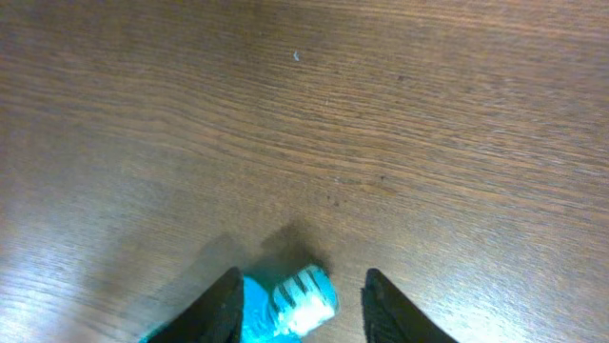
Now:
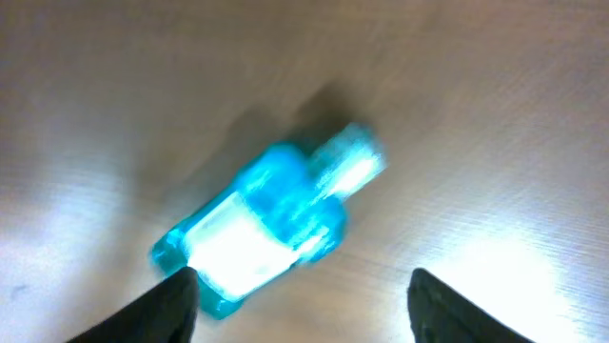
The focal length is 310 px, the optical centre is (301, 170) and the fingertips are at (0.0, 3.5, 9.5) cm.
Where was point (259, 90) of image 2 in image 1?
[228, 221]
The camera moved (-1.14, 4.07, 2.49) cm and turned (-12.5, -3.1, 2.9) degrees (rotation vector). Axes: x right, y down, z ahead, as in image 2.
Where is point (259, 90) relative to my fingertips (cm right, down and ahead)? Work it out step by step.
Match in image 1: (228, 221)
Lens distortion: small
Without the rotation = (228, 221) rotated by (12.5, 3.1, -2.9) degrees = (247, 156)
Disparity in y = 156 - 90 = 66 px
Pixels from centre = 156 - 170 = -14 px
Depth = (focal length * move down - pixels from centre * move ahead) / disparity = (310 * 4.07 - (-14) * 2.49) / 66 = (1261.7 - (-34.86)) / 66 = 1296.56 / 66 = 19.6 cm
Right of the camera = (x - centre x) * depth / focal length = (259 - 301) * 19.6 / 310 = -2.7 cm
Down from the camera = (y - centre y) * depth / focal length = (90 - 170) * 19.6 / 310 = -5.1 cm
Offset = (right, down, depth) - fingertips = (-2.7, -5.1, 19.6) - (0.0, 3.5, 9.5) = (-2.7, -8.6, 10.1) cm
Between the fingers? no
